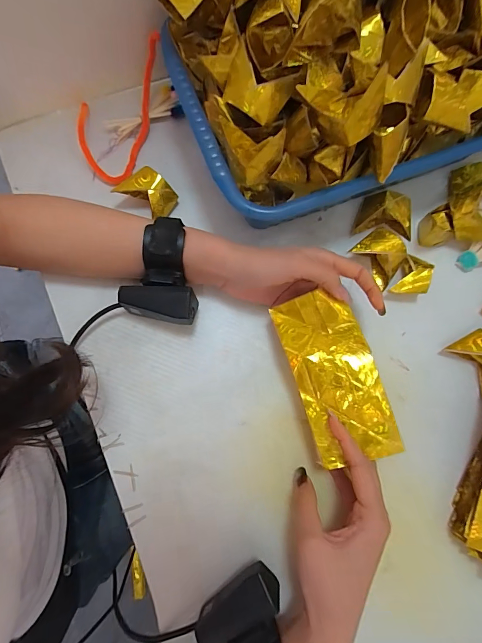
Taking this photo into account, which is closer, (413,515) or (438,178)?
(413,515)

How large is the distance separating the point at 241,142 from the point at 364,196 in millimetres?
162

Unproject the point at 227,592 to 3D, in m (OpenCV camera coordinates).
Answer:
(-0.011, 0.219, 0.279)

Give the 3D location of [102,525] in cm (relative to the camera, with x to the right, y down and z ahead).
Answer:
(-19.2, 28.2, 47.7)

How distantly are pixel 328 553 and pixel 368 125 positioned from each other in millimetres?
320

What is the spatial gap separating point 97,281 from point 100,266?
1.35 inches

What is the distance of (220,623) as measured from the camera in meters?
0.268

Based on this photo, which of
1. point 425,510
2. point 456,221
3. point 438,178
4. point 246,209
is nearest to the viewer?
point 246,209

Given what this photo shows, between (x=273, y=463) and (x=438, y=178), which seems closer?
(x=273, y=463)

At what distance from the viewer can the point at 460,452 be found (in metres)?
0.333

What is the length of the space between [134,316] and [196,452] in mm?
149

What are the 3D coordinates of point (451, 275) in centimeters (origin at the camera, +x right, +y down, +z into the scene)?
(23.1, -5.0, 37.8)

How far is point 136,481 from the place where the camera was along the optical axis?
0.321 meters

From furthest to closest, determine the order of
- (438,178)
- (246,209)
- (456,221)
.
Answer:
(438,178) → (456,221) → (246,209)

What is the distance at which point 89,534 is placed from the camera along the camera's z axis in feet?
1.485

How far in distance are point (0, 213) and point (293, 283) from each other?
263 millimetres

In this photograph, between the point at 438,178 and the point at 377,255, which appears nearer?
the point at 377,255

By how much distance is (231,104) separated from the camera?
0.947ft

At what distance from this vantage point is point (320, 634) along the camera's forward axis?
0.794 ft

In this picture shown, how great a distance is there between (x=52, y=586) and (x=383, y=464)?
1.249 ft

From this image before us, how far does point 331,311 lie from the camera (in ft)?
1.001

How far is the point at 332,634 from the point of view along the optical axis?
24.1cm

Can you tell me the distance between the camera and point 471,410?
1.120 feet
